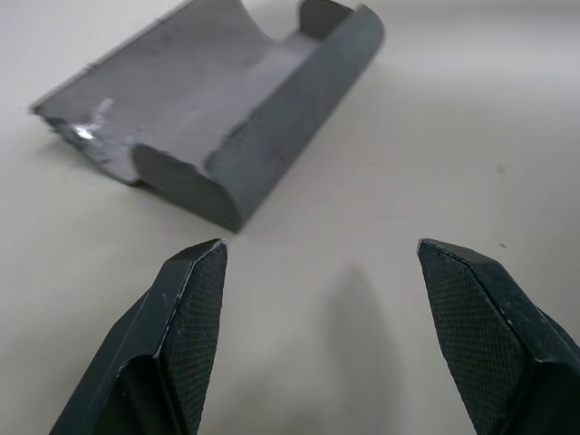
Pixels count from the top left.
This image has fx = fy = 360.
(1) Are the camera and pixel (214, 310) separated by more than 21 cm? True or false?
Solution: false
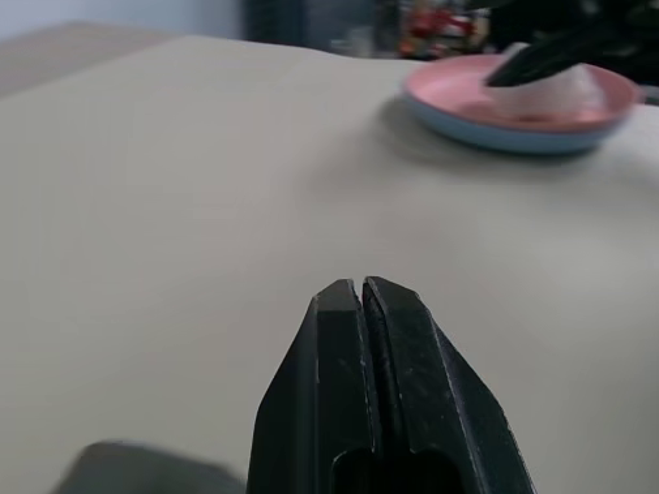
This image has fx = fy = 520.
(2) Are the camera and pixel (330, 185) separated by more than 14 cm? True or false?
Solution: true
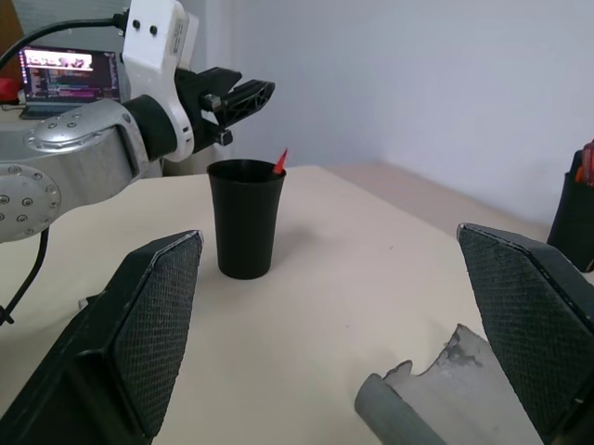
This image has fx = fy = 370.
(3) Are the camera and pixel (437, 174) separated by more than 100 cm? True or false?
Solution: false
